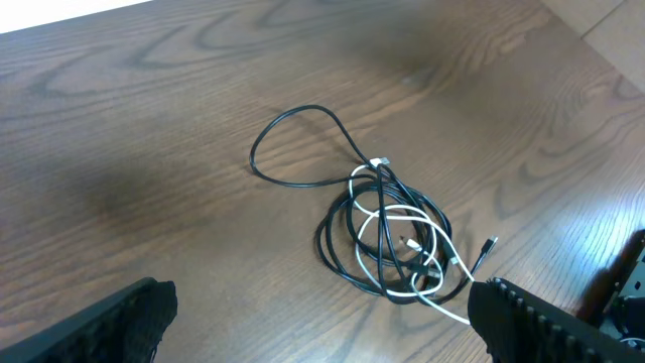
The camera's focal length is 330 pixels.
[request] Would you say the spot at pixel (110, 214) sits under 80 cm away from the camera?
[reply] Yes.
[request] Would you say the spot at pixel (471, 232) sits under 30 cm away from the camera?
[reply] No.
[request] Would you say the spot at pixel (235, 337) sits under 70 cm away from the camera?
[reply] Yes.
[request] Would you say the spot at pixel (565, 224) sits under 30 cm away from the camera?
[reply] No.
[request] Would you say the spot at pixel (540, 281) sits under 20 cm away from the camera?
[reply] No.
[request] Would you say the spot at pixel (412, 119) sits under 100 cm away from the camera?
[reply] Yes.
